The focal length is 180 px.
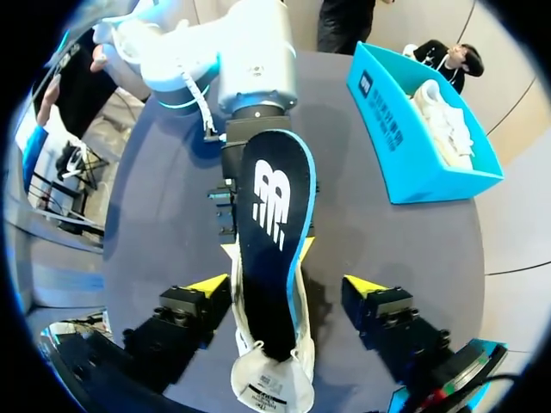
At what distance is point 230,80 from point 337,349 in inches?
15.57

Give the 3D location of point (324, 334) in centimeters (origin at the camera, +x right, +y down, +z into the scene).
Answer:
(5.8, 19.1, 23.1)

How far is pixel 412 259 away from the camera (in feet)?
0.861

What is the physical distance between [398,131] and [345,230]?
7.52 inches

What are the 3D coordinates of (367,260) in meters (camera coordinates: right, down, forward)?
(0.129, 0.078, 0.265)

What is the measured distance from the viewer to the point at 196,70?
14.8cm

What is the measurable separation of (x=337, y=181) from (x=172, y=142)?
369mm

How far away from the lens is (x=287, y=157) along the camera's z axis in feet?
0.310

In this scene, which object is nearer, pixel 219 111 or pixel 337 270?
pixel 337 270

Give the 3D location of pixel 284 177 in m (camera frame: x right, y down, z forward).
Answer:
(-0.001, -0.019, 0.099)

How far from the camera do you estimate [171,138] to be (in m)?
0.340

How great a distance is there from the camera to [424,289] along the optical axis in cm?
24.5

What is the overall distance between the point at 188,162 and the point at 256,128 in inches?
8.89

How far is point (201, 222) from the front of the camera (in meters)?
0.283

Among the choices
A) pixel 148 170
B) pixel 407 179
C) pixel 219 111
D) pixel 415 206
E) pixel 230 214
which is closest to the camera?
pixel 230 214

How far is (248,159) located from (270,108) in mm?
90

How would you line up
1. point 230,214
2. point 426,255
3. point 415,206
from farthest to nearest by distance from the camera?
point 415,206 > point 426,255 > point 230,214

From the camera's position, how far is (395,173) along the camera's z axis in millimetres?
270

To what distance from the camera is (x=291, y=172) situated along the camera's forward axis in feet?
0.312

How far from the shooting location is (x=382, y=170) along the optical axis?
0.310 meters

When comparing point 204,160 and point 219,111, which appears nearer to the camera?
point 204,160

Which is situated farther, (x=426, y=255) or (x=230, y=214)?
(x=426, y=255)

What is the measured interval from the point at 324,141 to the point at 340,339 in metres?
0.355
